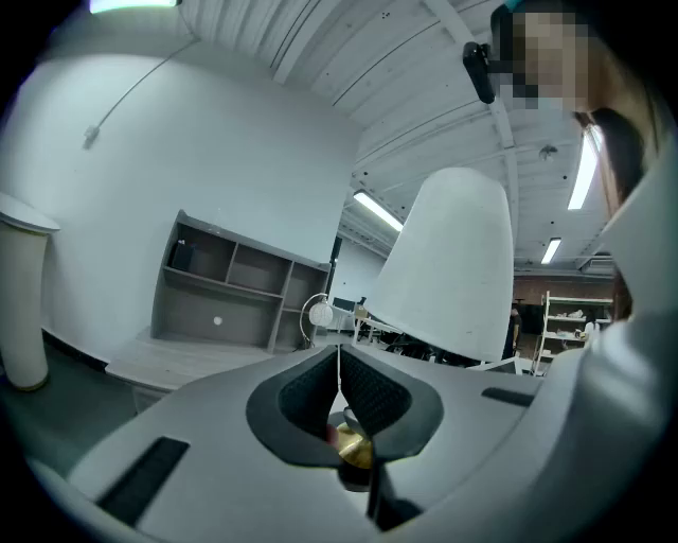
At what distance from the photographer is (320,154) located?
106.6 cm

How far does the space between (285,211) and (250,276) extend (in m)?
0.438

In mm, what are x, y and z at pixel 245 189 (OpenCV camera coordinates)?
(-524, -454, 767)

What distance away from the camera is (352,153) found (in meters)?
1.274

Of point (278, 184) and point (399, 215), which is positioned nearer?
point (278, 184)

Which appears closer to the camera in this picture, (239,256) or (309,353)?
(309,353)

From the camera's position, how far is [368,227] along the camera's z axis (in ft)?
12.013

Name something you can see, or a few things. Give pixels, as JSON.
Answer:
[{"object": "shade", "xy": [450, 265]}]

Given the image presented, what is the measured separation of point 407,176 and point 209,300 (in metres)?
2.536

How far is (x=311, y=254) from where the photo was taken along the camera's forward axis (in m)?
1.045

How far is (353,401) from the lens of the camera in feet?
0.287

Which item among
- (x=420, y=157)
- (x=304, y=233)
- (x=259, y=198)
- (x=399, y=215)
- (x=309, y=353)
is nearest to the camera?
(x=309, y=353)

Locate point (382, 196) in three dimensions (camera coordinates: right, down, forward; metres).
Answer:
(0.755, -1.252, 2.532)

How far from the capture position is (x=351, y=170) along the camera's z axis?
1.269m

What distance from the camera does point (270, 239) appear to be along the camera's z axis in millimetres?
873

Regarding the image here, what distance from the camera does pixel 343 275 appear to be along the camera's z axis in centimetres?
415.5

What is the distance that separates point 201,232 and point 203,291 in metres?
0.289

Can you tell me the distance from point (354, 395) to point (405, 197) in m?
2.867
